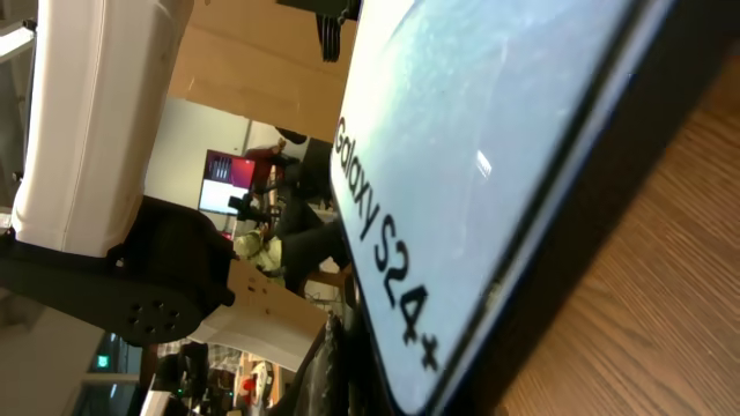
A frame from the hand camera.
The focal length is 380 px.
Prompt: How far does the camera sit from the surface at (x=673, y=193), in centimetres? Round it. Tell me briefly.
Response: From the viewpoint of this photo, the surface at (x=673, y=193) is 31 centimetres away.

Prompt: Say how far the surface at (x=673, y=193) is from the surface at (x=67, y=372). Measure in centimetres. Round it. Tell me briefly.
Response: Measured point to point, the surface at (x=673, y=193) and the surface at (x=67, y=372) are 547 centimetres apart.

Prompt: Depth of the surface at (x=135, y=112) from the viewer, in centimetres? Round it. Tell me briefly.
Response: The range from the camera to the surface at (x=135, y=112) is 21 centimetres.

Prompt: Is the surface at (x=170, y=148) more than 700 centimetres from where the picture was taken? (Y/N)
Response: N

